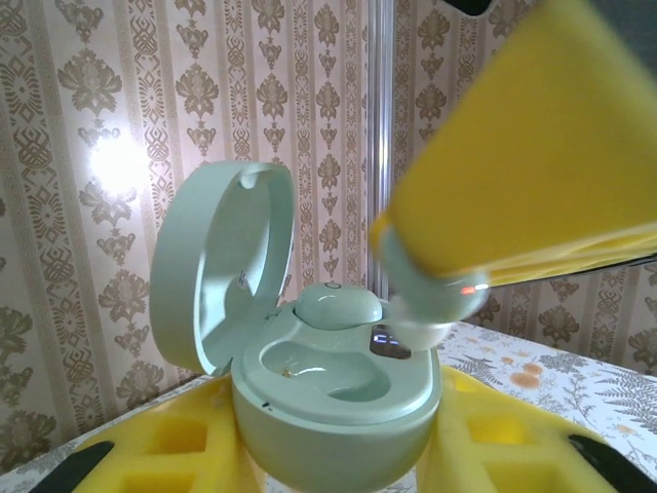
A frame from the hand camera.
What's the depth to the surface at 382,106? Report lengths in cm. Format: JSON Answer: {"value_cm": 85.6}
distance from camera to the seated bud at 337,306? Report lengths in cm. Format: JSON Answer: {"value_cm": 9.3}
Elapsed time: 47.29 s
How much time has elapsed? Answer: The elapsed time is 47.29 s.
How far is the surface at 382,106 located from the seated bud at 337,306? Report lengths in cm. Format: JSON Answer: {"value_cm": 83.3}
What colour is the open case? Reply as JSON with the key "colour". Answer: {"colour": "light green"}
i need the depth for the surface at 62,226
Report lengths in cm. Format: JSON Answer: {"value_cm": 47.2}
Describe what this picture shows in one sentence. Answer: Yellow gripper parts surround an open pale green earbud case, with one earbud sitting in the case and another held above it, in front of patterned wallpaper.
